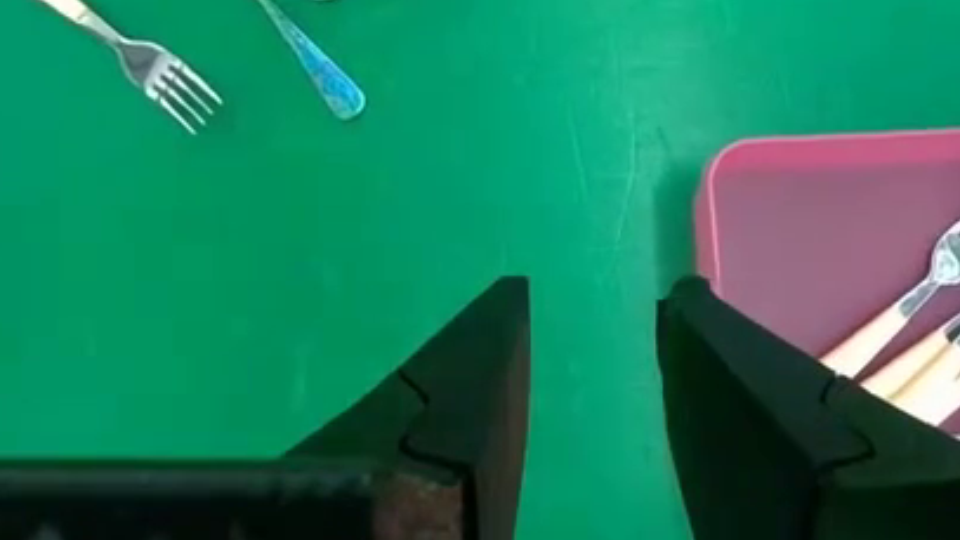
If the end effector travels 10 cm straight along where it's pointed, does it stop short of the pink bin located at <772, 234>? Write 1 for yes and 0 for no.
1
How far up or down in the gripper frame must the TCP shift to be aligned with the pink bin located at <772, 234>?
It's 4.1 in down.
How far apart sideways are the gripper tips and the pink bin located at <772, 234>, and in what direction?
Should be 4.4 in to the right.
